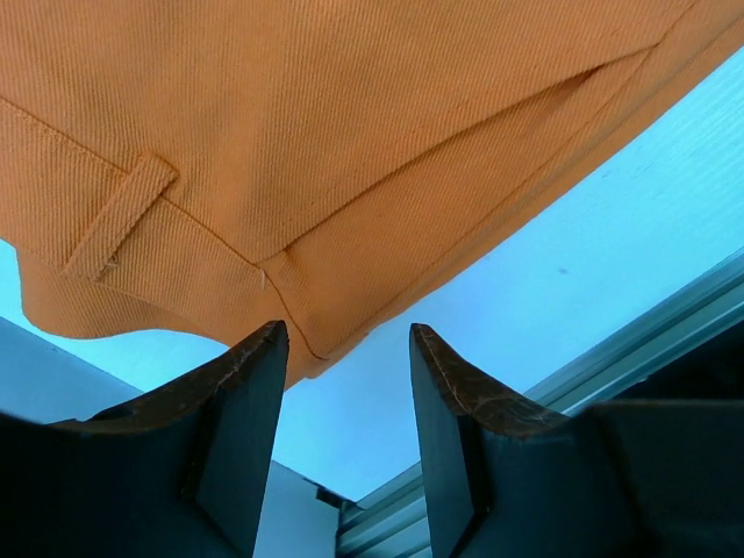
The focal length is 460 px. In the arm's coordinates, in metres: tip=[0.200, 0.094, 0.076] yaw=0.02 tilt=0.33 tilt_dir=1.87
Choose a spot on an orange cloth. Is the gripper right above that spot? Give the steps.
Orange cloth: pixel (223, 167)
Going straight down, the gripper lands at: (359, 273)
Offset right in the image: about -0.046 m
Offset up in the image: about 0.045 m
Image right, in the arm's axes = (cos(yaw), sin(yaw)) = (cos(0.02), sin(0.02)) = (1.000, 0.020)
Image up, in the arm's axes = (-sin(yaw), cos(yaw)) = (-0.020, 1.000)
Move = offset right * image right + offset up * image up = -0.046 * (1.000, 0.020) + 0.045 * (-0.020, 1.000) = (-0.047, 0.044) m
Target = tip + move = (0.200, 0.094) + (-0.047, 0.044) = (0.153, 0.138) m
Distance to move = sqrt((-0.047)^2 + 0.044^2) = 0.064 m
Lined up (within 0.02 m)? 0.064 >= 0.02, so no
